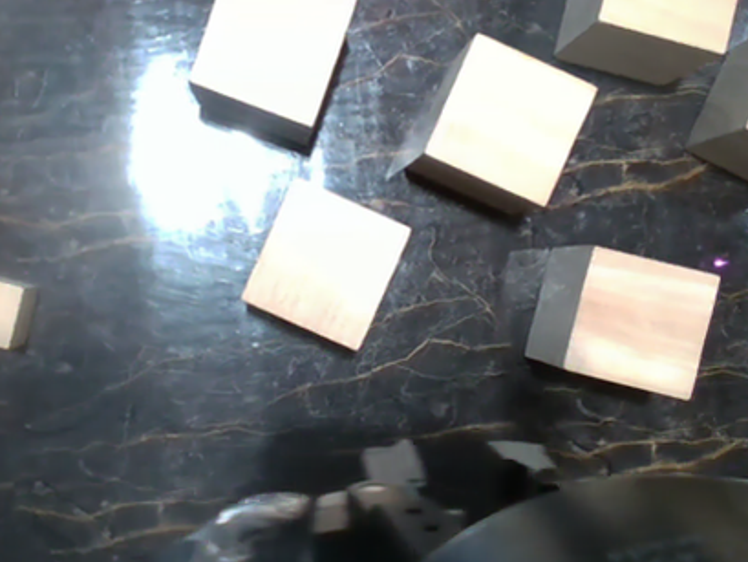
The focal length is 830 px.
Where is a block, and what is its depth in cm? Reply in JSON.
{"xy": [628, 304], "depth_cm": 37.6}
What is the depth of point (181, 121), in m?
0.419
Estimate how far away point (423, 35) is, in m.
0.426
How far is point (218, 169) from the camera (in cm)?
42.0
